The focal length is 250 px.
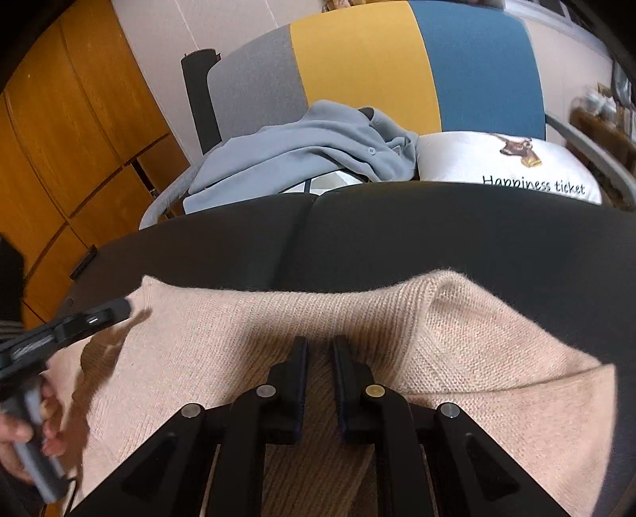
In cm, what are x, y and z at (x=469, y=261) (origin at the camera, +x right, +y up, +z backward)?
(11.1, 1.3, -15.5)

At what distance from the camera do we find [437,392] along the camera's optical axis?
0.318ft

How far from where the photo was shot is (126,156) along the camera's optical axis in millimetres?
819

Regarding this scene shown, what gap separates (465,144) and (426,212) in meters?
0.388

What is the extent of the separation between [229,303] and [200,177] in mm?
633

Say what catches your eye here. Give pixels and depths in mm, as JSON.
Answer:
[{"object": "light grey-blue buttoned garment", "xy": [301, 155], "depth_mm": 497}, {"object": "white printed cushion", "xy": [508, 167], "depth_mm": 334}]

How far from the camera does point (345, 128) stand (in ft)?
1.662

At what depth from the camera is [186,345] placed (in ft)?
0.544

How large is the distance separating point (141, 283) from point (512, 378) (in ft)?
1.334

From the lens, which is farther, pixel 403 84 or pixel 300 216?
pixel 403 84

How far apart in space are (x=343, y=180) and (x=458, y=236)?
377 millimetres

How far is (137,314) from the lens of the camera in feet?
0.651

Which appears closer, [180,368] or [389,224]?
[180,368]

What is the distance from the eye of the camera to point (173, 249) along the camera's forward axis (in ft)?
1.013

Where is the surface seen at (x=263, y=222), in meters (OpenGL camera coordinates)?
(-0.061, 0.064, -0.267)

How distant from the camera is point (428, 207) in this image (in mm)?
204

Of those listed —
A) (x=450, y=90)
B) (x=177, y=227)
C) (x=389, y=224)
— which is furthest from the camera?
(x=450, y=90)

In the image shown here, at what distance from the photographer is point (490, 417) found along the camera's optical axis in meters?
0.081
